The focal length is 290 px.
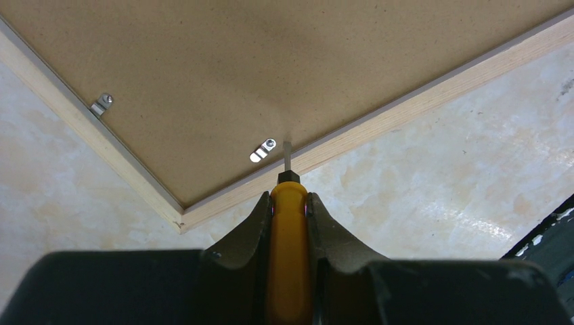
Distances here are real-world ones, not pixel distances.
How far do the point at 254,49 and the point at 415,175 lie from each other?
0.154 meters

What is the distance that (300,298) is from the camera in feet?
0.285

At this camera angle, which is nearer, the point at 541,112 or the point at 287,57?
the point at 287,57

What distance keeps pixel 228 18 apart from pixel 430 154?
0.170 meters

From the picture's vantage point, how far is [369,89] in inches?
7.38

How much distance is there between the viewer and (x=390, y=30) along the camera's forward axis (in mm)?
171

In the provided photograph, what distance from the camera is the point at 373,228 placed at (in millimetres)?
256

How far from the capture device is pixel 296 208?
0.122 meters

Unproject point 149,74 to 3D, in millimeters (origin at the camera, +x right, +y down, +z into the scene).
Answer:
(-89, -55, 182)

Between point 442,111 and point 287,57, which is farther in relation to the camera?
point 442,111

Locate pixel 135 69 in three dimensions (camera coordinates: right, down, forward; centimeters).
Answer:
(-9.8, -5.8, 18.1)

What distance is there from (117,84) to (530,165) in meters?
0.305

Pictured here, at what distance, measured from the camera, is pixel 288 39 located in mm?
172

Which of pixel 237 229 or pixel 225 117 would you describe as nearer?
pixel 237 229

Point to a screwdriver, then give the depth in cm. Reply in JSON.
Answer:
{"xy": [288, 265], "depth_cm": 9.6}

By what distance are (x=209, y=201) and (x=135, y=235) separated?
0.307ft

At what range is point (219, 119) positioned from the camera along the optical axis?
19.7cm

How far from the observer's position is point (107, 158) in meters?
0.199
